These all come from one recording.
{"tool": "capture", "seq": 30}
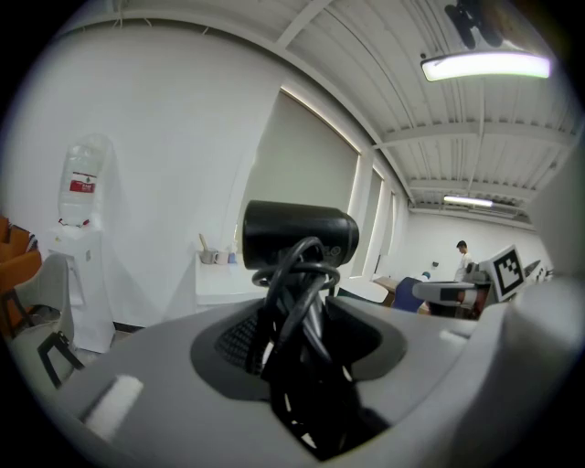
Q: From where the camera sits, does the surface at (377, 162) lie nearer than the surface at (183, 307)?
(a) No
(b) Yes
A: a
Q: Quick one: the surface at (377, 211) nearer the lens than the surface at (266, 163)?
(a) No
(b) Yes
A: a
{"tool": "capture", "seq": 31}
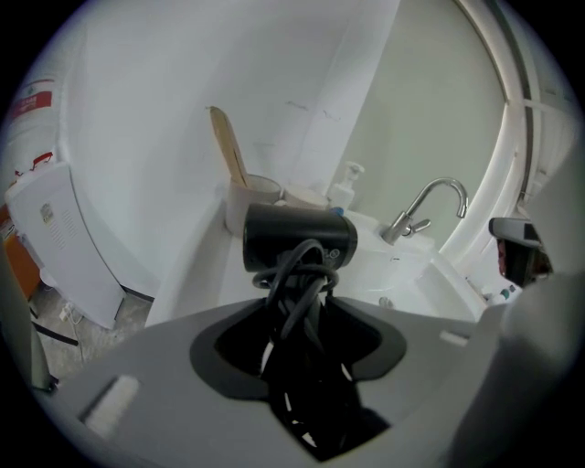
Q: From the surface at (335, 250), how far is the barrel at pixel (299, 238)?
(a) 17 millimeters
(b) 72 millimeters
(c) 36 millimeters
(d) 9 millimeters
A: c
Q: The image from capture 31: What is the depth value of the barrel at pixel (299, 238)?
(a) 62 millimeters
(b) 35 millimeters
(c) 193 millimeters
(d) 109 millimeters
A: d
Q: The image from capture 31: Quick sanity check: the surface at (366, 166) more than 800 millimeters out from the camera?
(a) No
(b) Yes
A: a
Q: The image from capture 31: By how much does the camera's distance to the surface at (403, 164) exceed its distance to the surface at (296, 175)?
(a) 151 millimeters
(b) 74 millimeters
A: a
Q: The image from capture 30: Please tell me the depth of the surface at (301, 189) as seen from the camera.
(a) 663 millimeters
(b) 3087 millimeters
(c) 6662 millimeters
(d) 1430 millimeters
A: d
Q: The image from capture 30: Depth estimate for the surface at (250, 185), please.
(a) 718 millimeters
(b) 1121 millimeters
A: b
